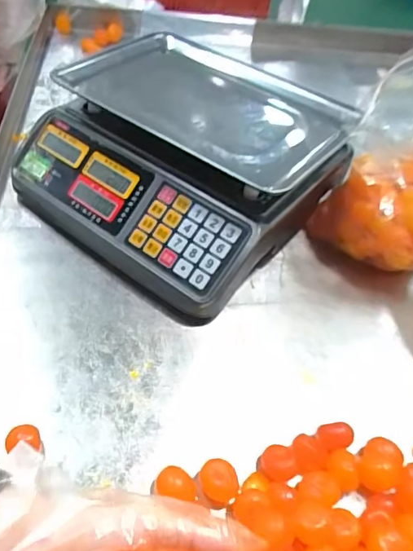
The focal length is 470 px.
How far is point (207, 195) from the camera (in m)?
0.556
